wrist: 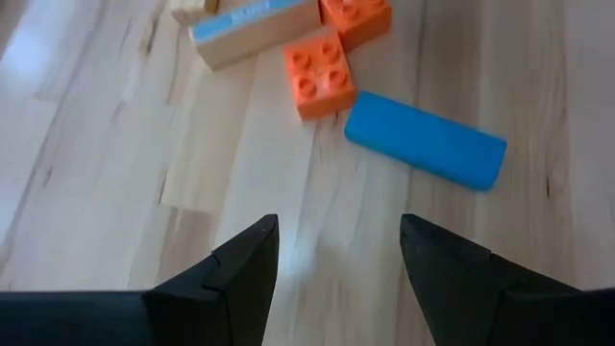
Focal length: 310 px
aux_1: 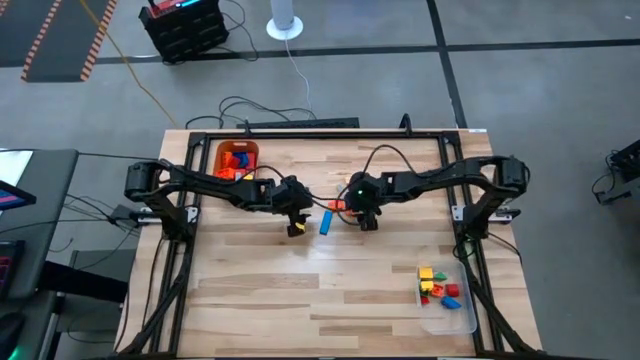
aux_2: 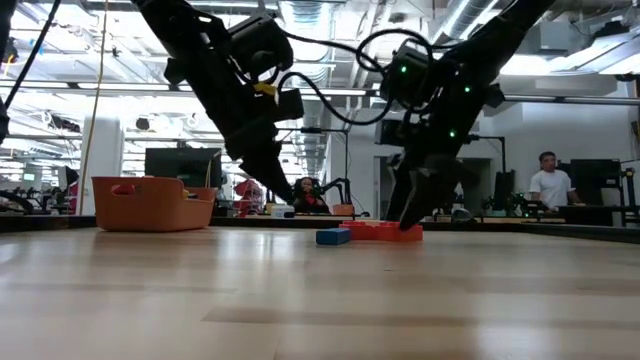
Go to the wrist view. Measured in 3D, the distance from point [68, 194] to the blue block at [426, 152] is 20.7 centimeters.
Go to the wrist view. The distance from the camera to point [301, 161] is 17.3 centimeters.
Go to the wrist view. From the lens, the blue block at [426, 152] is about 15.1 centimeters away.
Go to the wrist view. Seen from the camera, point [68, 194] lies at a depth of 18.6 centimeters.
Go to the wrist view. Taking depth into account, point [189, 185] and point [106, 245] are 5.8 centimeters apart.
